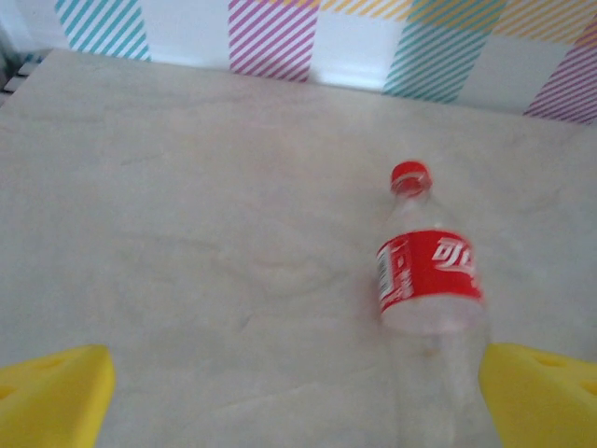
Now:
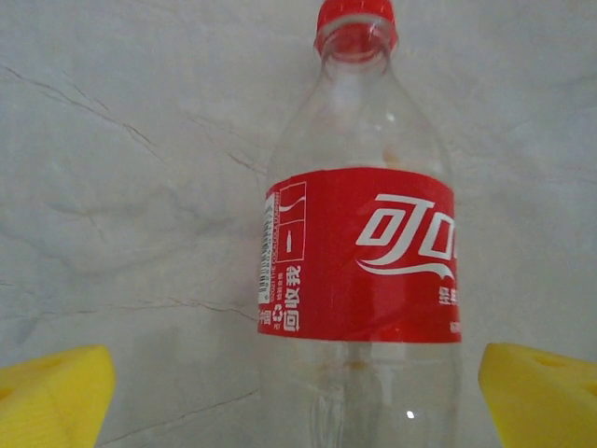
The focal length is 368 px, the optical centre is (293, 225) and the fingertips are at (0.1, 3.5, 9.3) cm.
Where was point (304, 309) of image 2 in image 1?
[415, 284]
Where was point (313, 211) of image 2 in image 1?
[412, 246]
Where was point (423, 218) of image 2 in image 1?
[460, 250]
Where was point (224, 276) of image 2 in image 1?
[348, 302]
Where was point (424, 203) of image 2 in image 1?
[460, 243]
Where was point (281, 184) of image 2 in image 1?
[390, 240]
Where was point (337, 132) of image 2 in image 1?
[411, 219]
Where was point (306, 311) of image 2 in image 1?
[416, 284]
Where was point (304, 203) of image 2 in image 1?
[406, 245]
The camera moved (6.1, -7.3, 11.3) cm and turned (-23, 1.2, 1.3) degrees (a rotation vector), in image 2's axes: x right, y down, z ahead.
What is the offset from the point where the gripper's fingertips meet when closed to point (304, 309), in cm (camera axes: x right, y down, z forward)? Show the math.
Match in image 1: (415, 284)
Lens distortion: small
Without the rotation = (415, 284) rotated by (23, -1.2, -1.3) degrees = (408, 131)
Shift in y = 131 - 309 = -178 px
Pixels from centre = 131 - 225 = -94 px
Depth = (focal length * move down - pixels from centre * move ahead) / shift = (368 * (-7.3) - (-94) * 11.3) / (-178) = (-2686.4 - (-1062.2)) / (-178) = -1624.2 / (-178) = 9.1 cm
Right of the camera = (x - centre x) * depth / focal length = (304 - 293) * 9.1 / 368 = 0.3 cm
Down from the camera = (y - centre y) * depth / focal length = (309 - 225) * 9.1 / 368 = 2.1 cm
Offset = (right, down, depth) - fingertips = (0.3, 2.1, 9.1) - (0.1, 3.5, 9.3) = (0.2, -1.4, -0.2) cm
Between the fingers? maybe
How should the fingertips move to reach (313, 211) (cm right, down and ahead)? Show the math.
Match in image 1: (412, 246)
Lens distortion: small
Without the rotation = (412, 246) rotated by (23, -1.2, -1.3) degrees = (409, 90)
Shift in y = 90 - 211 = -121 px
Pixels from centre = 90 - 225 = -135 px
Depth = (focal length * move down - pixels from centre * move ahead) / shift = (368 * (-7.3) - (-135) * 11.3) / (-121) = (-2686.4 - (-1525.5)) / (-121) = -1160.9 / (-121) = 9.6 cm
Right of the camera = (x - centre x) * depth / focal length = (313 - 293) * 9.6 / 368 = 0.5 cm
Down from the camera = (y - centre y) * depth / focal length = (211 - 225) * 9.6 / 368 = -0.4 cm
Offset = (right, down, depth) - fingertips = (0.5, -0.4, 9.6) - (0.1, 3.5, 9.3) = (0.4, -3.9, 0.3) cm
Between the fingers? no
